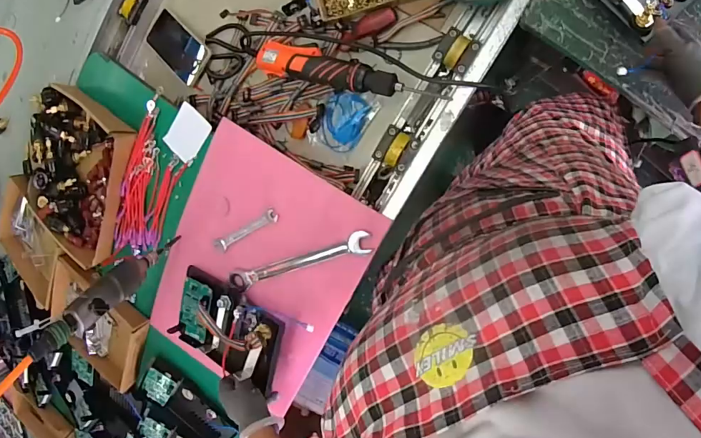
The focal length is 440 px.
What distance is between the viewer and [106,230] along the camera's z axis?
2.121 ft

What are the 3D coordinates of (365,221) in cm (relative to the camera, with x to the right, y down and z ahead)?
(2.0, 0.3, 58.2)

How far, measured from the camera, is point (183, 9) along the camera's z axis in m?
0.683

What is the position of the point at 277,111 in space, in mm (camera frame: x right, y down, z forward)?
(-119, -165, 669)

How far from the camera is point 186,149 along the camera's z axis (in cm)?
62.6

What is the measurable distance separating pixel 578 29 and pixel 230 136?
1.625ft

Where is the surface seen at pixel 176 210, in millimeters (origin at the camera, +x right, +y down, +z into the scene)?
(-275, -8, 652)

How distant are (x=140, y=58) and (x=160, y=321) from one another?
0.464 meters

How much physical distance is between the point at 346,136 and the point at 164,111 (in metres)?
0.294

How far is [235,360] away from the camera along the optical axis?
0.646 m

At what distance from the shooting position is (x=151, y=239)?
2.212ft

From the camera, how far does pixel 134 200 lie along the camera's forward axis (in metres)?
0.663

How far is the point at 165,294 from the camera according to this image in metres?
0.683

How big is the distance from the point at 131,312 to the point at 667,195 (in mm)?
806

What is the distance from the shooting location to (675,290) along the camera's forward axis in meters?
0.169

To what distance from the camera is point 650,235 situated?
198 mm
